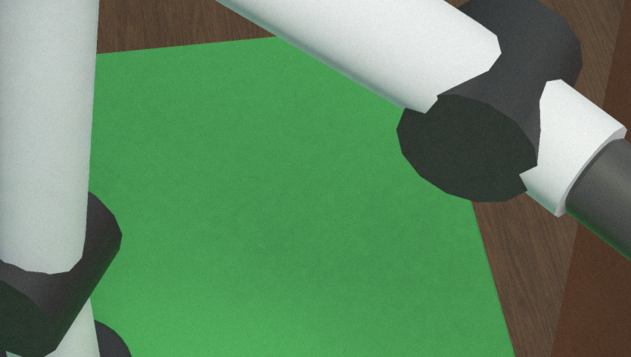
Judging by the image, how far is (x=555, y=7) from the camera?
2.571 meters

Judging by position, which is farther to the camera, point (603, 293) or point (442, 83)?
point (603, 293)

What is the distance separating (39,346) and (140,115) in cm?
35.9

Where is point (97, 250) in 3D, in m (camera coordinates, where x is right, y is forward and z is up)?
(-0.138, 0.977, -0.045)

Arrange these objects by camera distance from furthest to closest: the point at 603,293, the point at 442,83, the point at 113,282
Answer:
the point at 603,293
the point at 113,282
the point at 442,83

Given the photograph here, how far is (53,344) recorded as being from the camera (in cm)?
95.8

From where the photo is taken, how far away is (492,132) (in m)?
0.816

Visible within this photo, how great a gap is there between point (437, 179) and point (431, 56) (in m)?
0.088

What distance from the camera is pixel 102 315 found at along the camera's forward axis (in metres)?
1.151

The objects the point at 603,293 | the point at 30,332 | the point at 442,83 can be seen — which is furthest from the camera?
the point at 603,293

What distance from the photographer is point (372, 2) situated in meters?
0.775

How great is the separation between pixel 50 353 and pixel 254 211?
262 millimetres

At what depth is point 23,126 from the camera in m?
0.829

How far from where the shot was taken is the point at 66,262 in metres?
0.945

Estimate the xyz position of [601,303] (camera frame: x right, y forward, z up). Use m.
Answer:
(0.293, 1.580, -0.128)

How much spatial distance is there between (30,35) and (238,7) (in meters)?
0.105

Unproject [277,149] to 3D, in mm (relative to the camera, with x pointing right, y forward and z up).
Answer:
(-31, 1264, 23)

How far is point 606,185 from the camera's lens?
810mm

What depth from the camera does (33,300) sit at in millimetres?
930

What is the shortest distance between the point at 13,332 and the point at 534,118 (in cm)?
36.4

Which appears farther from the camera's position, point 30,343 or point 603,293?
point 603,293

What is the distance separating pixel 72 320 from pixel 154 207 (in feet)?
0.858

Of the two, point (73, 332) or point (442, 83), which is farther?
point (73, 332)
